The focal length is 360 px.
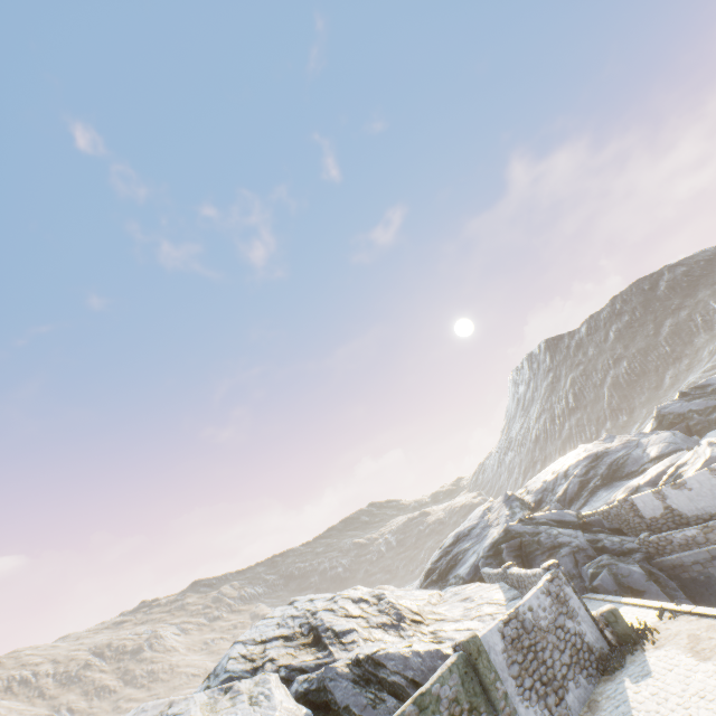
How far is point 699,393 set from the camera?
119 ft

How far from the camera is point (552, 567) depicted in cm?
1438

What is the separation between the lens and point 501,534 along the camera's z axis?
25031 millimetres

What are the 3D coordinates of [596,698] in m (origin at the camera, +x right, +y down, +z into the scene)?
(7.41, 10.57, 11.11)

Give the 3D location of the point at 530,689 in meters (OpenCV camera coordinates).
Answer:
(5.14, 9.87, 10.65)

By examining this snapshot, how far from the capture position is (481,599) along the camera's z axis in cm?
1930

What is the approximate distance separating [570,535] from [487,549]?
5.75 m

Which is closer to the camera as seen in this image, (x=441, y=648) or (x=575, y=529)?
(x=441, y=648)

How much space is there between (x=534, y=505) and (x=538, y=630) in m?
24.3

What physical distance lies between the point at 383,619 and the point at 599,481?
23460mm

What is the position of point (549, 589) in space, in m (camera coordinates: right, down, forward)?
(7.21, 8.68, 13.45)

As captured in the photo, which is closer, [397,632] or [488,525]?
[397,632]

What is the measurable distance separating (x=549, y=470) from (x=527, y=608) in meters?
29.2

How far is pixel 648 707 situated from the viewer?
966 centimetres

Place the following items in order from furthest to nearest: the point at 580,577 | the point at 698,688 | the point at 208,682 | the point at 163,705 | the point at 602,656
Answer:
the point at 580,577 > the point at 208,682 > the point at 602,656 > the point at 163,705 > the point at 698,688

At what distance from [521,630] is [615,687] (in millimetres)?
3001

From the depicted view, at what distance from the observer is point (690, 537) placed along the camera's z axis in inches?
730

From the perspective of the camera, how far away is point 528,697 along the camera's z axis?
1047 centimetres

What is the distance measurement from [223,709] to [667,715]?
479 inches

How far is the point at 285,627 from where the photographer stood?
18406 millimetres

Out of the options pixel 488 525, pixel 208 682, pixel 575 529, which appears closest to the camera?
pixel 208 682

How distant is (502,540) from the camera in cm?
2477
